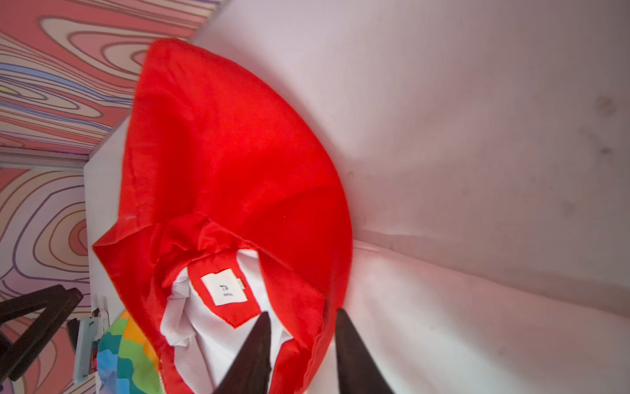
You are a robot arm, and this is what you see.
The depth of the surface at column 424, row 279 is 4.6 inches.
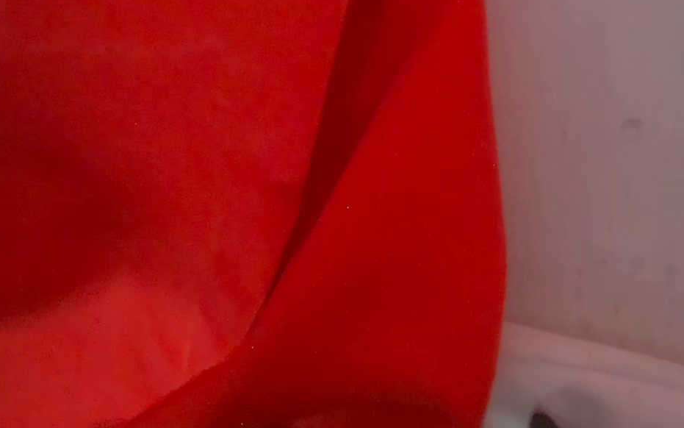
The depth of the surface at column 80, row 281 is 6.3 inches.
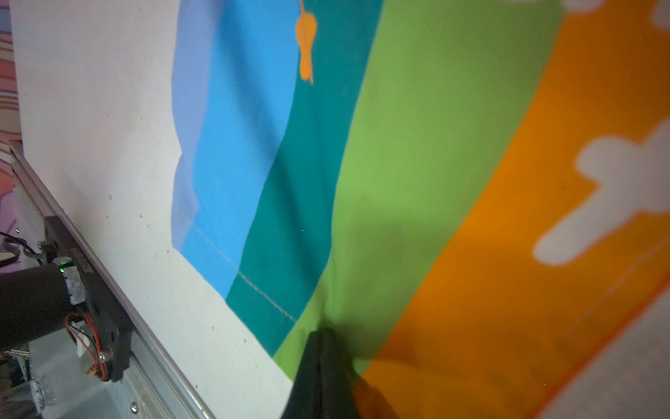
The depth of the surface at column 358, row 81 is 2.9 inches.
